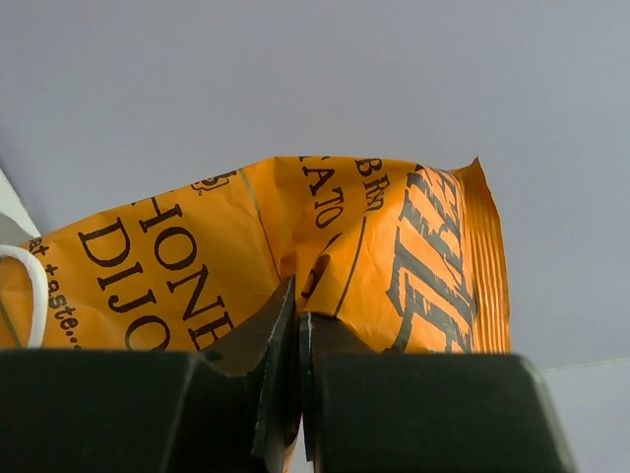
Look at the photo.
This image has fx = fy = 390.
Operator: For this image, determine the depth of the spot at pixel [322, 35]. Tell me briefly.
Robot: It's about 40.6 cm away.
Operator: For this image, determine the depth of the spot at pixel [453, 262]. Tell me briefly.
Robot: It's about 15.7 cm away.
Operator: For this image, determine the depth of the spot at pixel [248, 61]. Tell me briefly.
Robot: It's about 42.0 cm away.
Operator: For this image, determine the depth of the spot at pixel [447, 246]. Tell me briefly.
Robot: It's about 15.7 cm away.
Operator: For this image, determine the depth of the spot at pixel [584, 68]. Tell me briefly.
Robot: It's about 40.6 cm away.
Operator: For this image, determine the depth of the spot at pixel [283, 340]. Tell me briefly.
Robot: It's about 8.9 cm away.
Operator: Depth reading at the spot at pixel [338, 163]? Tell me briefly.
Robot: Depth: 16.6 cm.
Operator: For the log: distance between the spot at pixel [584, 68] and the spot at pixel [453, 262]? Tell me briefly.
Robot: Straight line: 39.0 cm.
